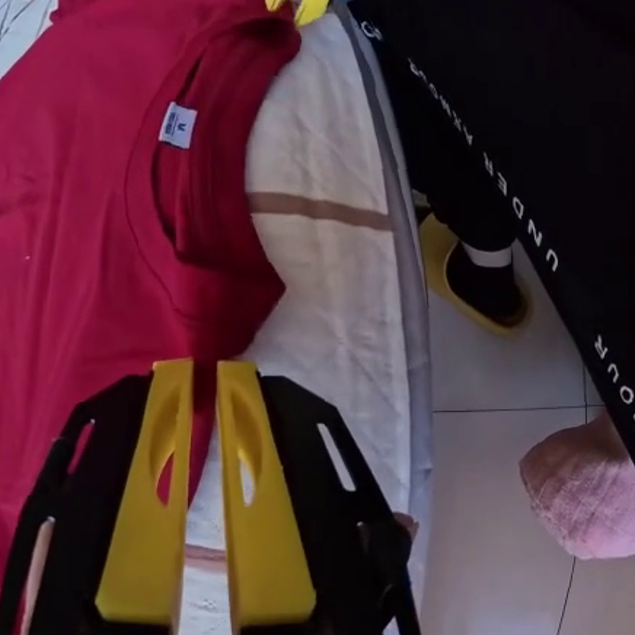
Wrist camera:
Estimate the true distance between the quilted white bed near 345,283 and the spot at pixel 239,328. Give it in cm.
6.2
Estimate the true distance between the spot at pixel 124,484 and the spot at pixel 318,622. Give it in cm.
4.7
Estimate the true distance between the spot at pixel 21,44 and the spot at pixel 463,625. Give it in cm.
112.9
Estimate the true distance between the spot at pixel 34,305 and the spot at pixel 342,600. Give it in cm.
28.2
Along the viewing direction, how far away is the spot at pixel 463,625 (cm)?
57.3
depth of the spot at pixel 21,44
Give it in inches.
15.8
